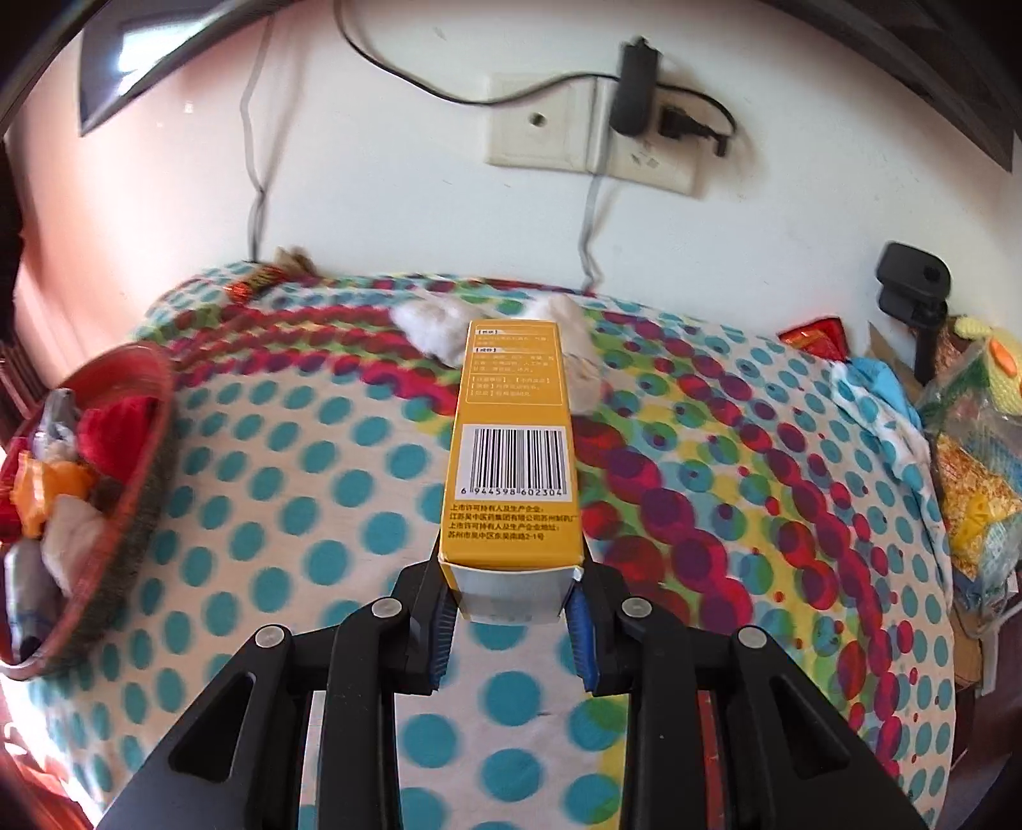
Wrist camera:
1. Can you work out the 3D position of the red candy wrapper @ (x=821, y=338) relative to the camera? Please use x right, y down, z forward and give the numbers in cm.
(30.8, -9.5, 28.9)
